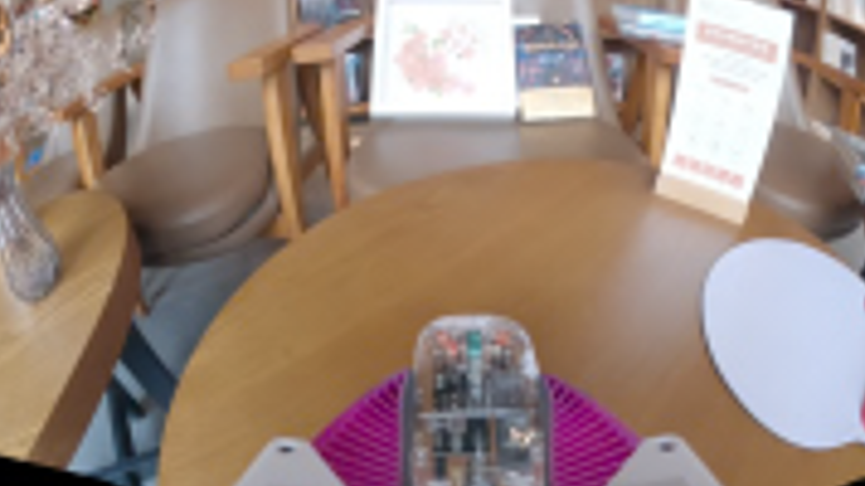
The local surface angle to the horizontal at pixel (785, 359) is 0°.
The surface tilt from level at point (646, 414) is 0°.
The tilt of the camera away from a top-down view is 52°.
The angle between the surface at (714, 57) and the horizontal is 89°.
